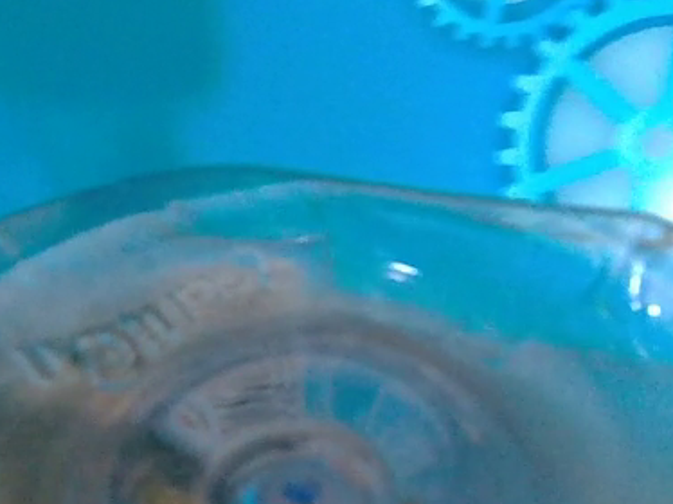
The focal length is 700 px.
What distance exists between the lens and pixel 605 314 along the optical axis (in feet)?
0.674

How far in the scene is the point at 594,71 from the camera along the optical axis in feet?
0.949

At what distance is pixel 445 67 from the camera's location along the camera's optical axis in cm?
29.7

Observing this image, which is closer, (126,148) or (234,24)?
(234,24)

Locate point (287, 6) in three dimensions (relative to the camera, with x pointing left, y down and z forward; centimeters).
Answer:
(2.1, -10.2, 29.8)

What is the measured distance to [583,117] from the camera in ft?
0.967

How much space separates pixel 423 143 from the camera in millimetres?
307

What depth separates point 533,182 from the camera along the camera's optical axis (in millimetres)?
305

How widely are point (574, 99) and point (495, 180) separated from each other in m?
0.045

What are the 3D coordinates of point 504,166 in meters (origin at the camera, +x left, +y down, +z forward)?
(-0.072, -0.036, 0.305)

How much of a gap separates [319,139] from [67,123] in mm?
118

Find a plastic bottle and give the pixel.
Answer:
(299,499)

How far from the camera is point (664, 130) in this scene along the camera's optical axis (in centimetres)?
29.2

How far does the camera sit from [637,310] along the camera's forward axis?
0.674 feet

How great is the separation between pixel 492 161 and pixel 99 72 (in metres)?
0.178

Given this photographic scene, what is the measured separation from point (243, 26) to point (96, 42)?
2.67 inches

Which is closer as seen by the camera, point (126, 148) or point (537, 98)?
point (537, 98)
